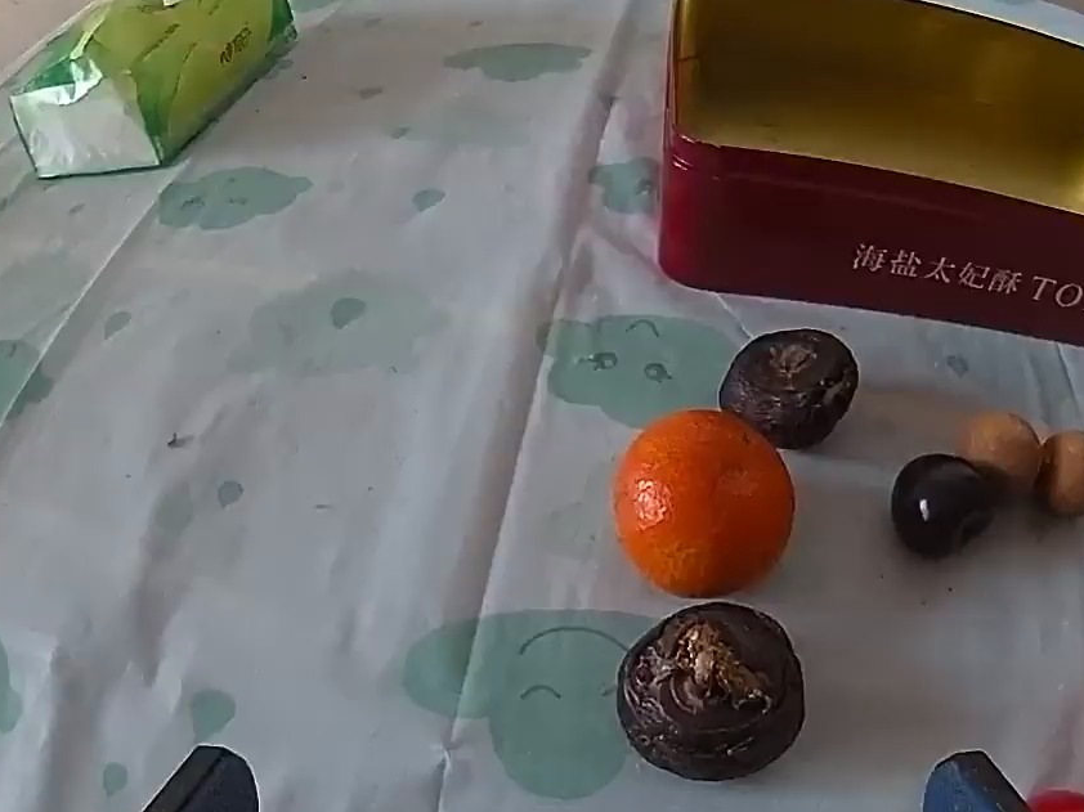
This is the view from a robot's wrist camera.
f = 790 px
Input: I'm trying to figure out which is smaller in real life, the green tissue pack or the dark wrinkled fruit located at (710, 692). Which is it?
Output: dark wrinkled fruit
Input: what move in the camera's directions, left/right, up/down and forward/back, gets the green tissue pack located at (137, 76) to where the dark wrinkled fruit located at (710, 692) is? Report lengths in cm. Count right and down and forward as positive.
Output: +21.8, +22.4, -11.6
